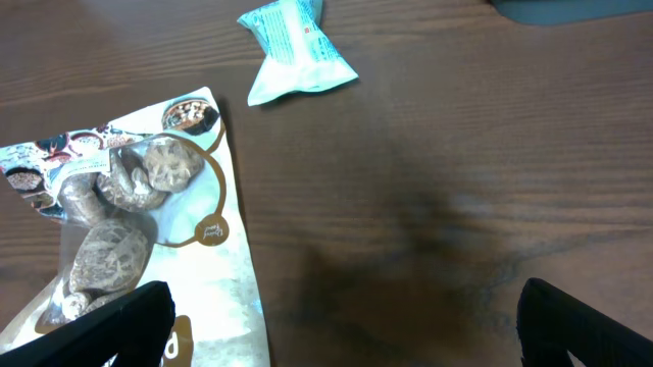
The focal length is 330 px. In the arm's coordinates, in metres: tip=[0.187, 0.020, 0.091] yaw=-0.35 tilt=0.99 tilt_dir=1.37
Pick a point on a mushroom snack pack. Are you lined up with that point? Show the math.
Mushroom snack pack: pixel (128, 178)
Spot straight below the gripper: (366, 335)
Error right in the picture ≈ -0.154 m
Error up in the picture ≈ 0.096 m
Picture right, in the arm's axes = (cos(yaw), sin(yaw)) = (cos(-0.35), sin(-0.35)) = (0.939, -0.343)
Picture up, in the arm's axes = (-sin(yaw), cos(yaw)) = (0.343, 0.939)
Move = error right * picture right + error up * picture up = -0.154 * (0.939, -0.343) + 0.096 * (0.343, 0.939) = (-0.112, 0.143) m
Goal = tip + move = (0.187, 0.020) + (-0.112, 0.143) = (0.075, 0.163) m
Distance to move = sqrt((-0.112)^2 + 0.143^2) = 0.182 m
Lined up (within 0.02 m)? 0.182 >= 0.02, so no
